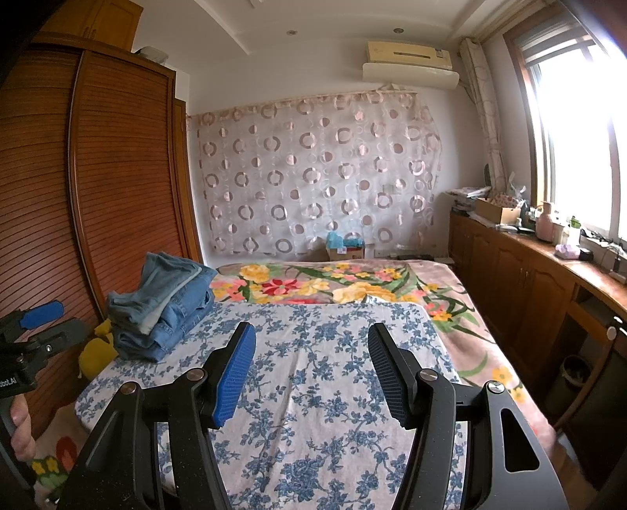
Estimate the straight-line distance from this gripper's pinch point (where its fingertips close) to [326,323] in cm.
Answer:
39.3

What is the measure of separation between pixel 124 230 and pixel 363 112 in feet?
6.49

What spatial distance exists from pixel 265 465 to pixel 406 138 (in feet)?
7.47

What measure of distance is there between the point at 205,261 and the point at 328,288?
1708mm

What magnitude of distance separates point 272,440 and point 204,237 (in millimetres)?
2392

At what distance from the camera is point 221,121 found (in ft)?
6.25

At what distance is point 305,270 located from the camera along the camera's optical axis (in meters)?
1.47

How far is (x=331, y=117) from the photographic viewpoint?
1820 mm

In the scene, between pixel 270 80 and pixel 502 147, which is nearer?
pixel 502 147

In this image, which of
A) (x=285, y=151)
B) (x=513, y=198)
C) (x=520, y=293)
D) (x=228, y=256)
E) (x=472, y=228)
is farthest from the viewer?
(x=228, y=256)

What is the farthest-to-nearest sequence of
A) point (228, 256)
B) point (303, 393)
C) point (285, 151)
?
point (228, 256) > point (285, 151) > point (303, 393)

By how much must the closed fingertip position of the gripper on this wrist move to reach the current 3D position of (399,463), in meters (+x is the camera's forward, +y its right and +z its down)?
(0.079, 0.104, 0.188)

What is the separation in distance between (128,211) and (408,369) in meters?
1.23

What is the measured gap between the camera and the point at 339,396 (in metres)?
0.32

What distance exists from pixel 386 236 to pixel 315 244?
2.170 ft

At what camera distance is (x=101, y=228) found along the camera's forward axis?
73.5cm

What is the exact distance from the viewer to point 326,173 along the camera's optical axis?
2016 millimetres

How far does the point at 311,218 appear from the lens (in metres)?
2.17

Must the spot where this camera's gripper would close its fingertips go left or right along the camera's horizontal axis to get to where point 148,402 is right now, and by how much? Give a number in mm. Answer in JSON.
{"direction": "left", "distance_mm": 58}

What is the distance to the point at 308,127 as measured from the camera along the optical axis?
1873 millimetres

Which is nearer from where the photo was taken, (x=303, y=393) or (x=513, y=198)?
(x=303, y=393)

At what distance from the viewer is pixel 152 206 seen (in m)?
1.05

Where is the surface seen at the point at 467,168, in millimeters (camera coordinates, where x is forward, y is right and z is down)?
(1795, 1469, -960)

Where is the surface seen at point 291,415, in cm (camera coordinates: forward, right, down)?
(30.5, -2.5, 20.4)

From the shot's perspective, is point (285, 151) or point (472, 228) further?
point (285, 151)

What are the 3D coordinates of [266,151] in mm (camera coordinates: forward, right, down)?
(1982, -383, -1064)

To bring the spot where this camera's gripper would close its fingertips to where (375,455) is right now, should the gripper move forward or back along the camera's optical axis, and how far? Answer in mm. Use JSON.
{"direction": "forward", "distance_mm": 97}
